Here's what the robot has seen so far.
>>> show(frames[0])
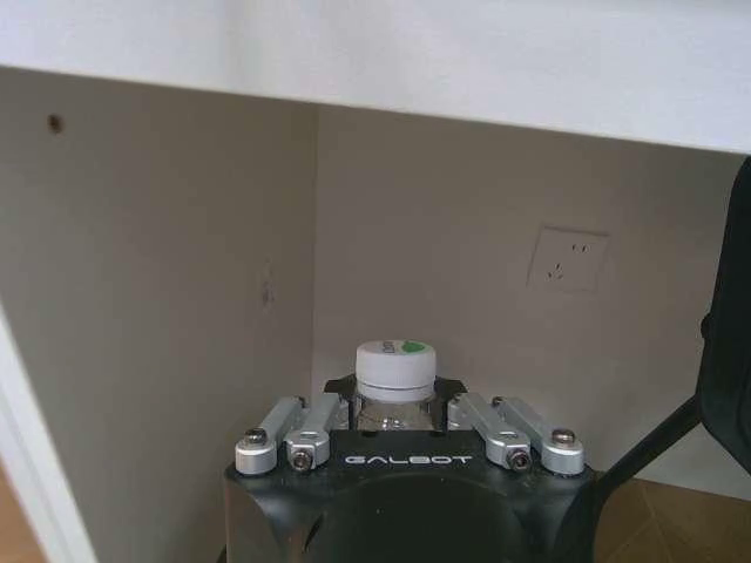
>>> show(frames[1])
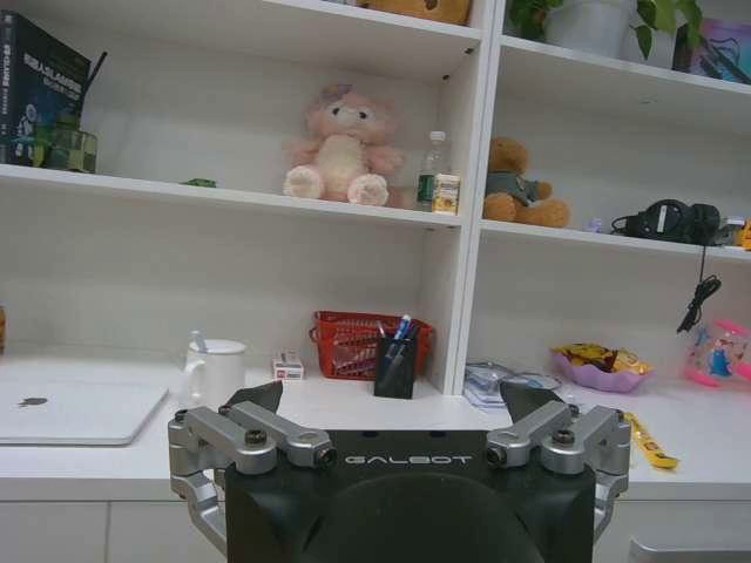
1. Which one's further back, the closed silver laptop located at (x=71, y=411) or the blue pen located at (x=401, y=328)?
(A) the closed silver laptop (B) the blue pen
(B)
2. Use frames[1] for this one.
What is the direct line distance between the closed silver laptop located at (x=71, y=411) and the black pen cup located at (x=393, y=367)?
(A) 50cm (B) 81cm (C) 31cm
(A)
